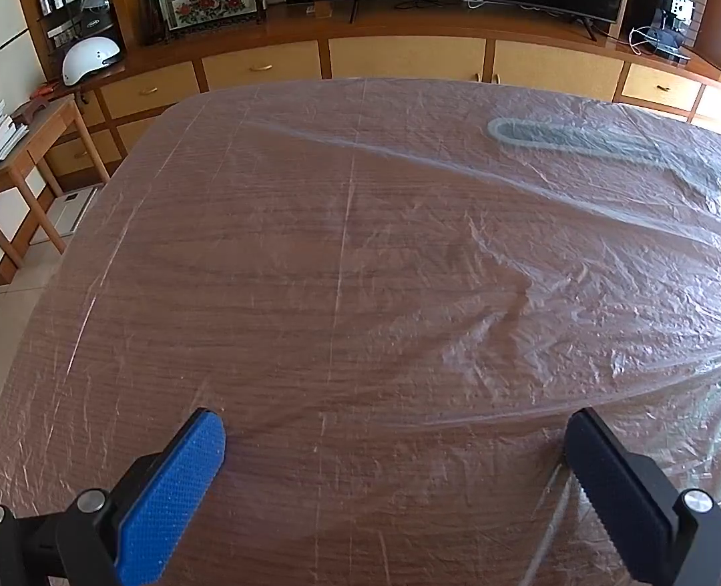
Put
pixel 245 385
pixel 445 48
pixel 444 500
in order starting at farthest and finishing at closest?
1. pixel 445 48
2. pixel 245 385
3. pixel 444 500

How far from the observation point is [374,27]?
1184 millimetres

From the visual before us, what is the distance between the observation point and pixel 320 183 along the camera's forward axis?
17.7 cm

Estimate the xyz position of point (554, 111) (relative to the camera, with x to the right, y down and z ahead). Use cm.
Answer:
(11.9, -11.5, 21.8)

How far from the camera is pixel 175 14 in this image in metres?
1.277

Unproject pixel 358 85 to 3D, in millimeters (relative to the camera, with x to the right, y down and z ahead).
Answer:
(-3, -132, 238)

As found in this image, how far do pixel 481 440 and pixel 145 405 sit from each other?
10.5 centimetres

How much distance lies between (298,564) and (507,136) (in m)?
0.211

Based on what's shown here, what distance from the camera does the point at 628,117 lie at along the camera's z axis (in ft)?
0.727

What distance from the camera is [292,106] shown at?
22.6 cm

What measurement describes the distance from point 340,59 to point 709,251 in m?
1.386

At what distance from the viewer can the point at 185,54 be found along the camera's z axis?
1.214 metres

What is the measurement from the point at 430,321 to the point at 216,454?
0.078 meters

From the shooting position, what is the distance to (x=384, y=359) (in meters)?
0.124

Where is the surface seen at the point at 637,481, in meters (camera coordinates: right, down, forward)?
(0.058, 0.040, 0.065)

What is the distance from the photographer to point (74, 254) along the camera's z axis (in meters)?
0.163

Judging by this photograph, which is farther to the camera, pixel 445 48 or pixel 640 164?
pixel 445 48

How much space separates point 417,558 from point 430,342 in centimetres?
6.6

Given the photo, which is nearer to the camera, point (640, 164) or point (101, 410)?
point (101, 410)

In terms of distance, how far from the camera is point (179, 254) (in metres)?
0.156

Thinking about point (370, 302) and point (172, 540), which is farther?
point (370, 302)

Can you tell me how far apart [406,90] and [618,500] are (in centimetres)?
23.9

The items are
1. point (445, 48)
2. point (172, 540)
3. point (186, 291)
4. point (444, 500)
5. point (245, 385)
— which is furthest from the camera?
point (445, 48)
